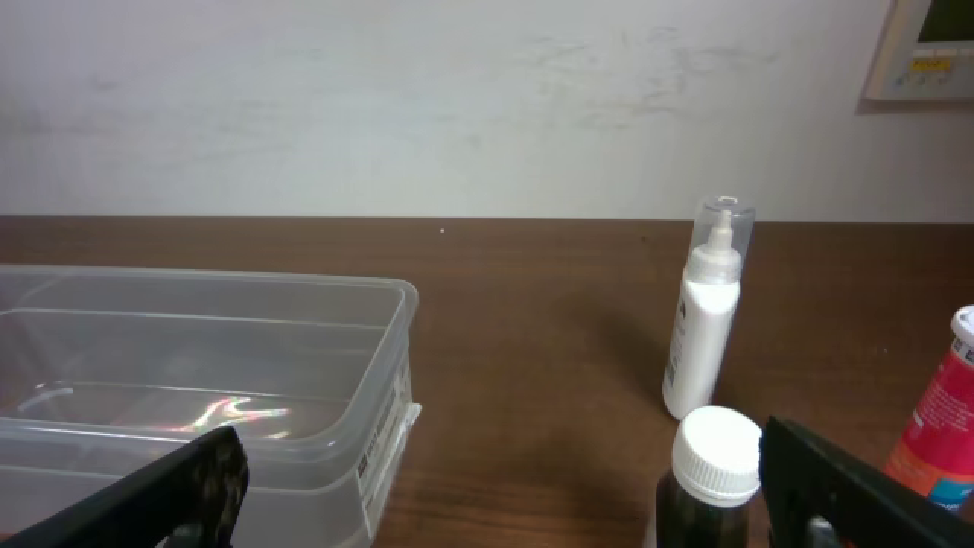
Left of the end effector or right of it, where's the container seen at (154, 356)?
Left
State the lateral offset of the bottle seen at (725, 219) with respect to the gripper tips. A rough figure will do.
Right 13 centimetres
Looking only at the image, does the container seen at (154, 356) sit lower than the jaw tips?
No
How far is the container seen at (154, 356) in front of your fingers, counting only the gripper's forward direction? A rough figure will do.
22 centimetres
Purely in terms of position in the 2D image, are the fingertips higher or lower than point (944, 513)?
Higher
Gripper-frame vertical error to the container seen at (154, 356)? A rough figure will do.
Down 13 centimetres
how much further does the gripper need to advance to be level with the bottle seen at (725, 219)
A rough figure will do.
19 centimetres
